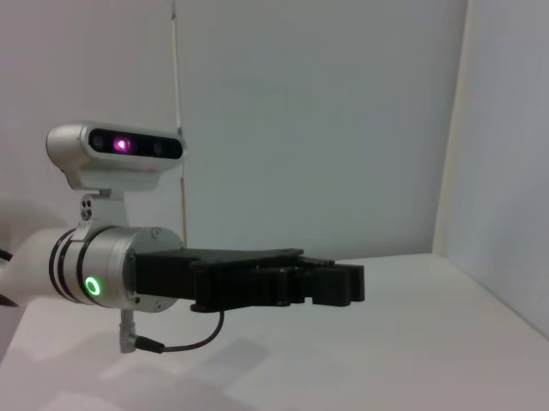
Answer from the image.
[INFO] depth to point <211, 343>: 57.5 cm
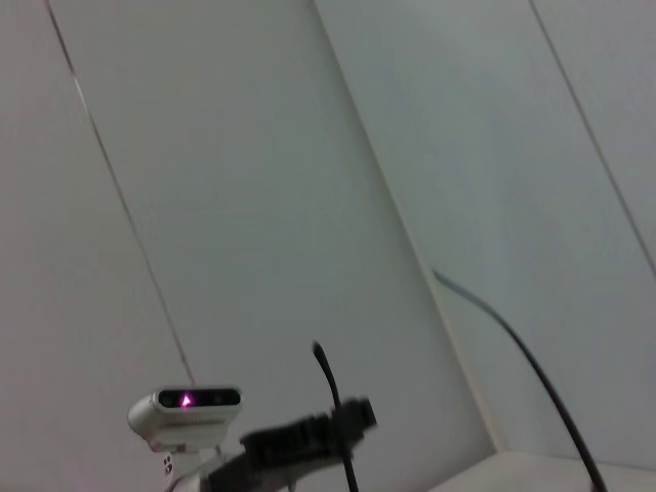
[INFO] depth to point <587, 199>: 65.2 cm
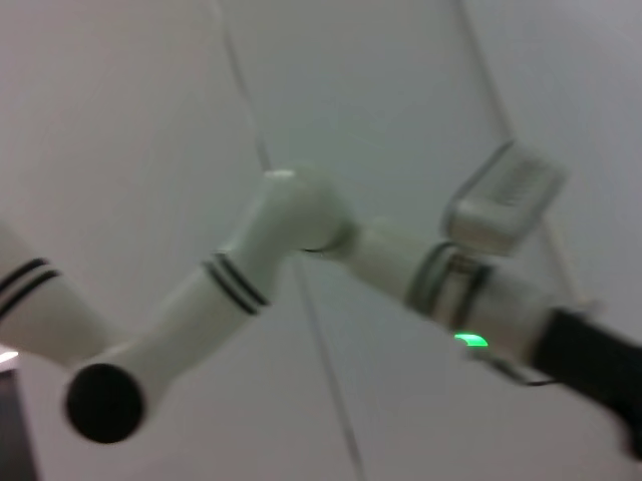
[INFO] depth to point <617, 283>: 79.0 cm
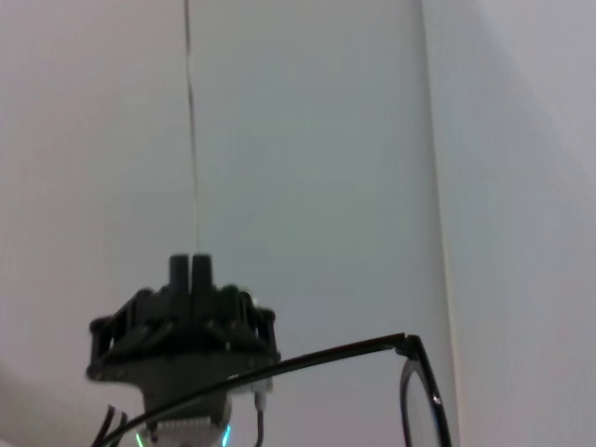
[INFO] depth to point <322, 200>: 82.4 cm
